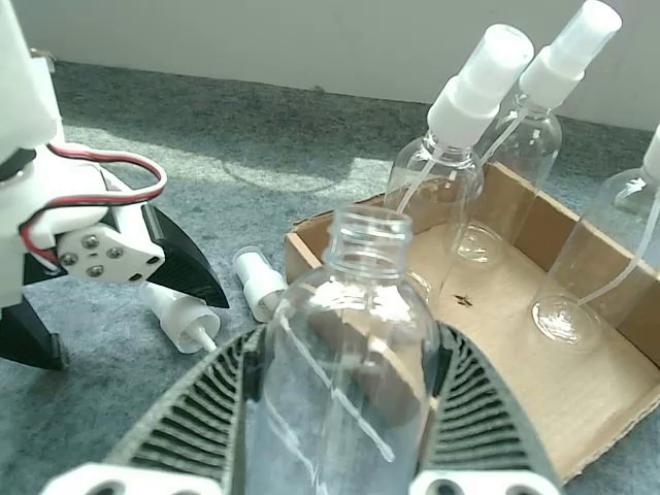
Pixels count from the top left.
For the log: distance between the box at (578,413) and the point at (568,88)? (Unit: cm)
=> 15.0 cm
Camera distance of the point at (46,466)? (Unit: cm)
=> 18.1 cm
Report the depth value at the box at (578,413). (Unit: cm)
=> 22.0 cm
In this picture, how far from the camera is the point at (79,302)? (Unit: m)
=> 0.238 m
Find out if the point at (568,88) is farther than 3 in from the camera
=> yes
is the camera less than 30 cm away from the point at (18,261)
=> yes
